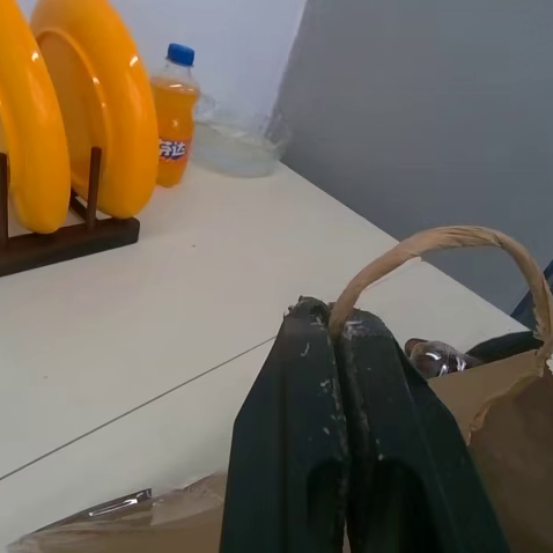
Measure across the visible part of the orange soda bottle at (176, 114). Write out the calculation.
Real size ≈ 14.7 cm
Edge pixels: (172, 43), (181, 178)
Size in the image = √((181 - 172)² + (178 - 43)²) = 135 px
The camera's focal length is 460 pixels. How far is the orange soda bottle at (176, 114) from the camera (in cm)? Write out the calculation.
Depth = focal length × real size / size in the image = 460 × 14.7 / 135 = 50.1 cm
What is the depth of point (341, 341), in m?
0.077
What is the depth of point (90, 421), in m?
0.276
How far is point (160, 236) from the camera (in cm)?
44.7
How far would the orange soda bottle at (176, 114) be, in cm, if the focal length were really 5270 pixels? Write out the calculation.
Depth = focal length × real size / size in the image = 5270 × 14.7 / 135 = 573.8 cm
